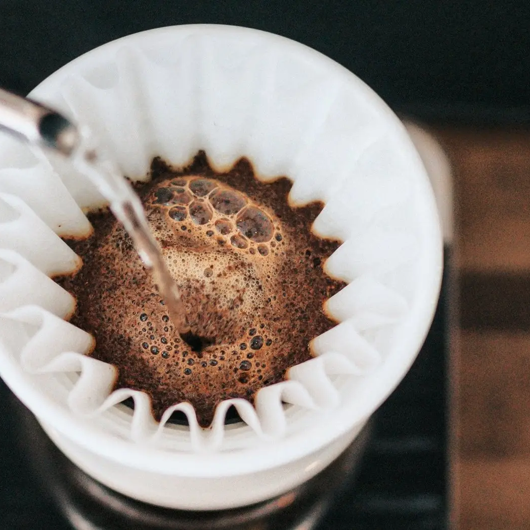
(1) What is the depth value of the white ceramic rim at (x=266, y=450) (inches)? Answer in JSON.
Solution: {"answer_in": 10.2}
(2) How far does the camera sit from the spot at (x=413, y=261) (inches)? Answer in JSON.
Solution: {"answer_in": 10.7}
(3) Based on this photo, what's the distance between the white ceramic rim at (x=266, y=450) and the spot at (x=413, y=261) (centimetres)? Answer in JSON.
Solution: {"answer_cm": 5.9}
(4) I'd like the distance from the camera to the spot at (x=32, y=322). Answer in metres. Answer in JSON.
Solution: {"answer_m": 0.278}
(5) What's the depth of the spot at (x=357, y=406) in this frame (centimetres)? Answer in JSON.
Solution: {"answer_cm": 25.9}
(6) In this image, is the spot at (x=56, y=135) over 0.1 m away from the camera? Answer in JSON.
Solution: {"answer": true}
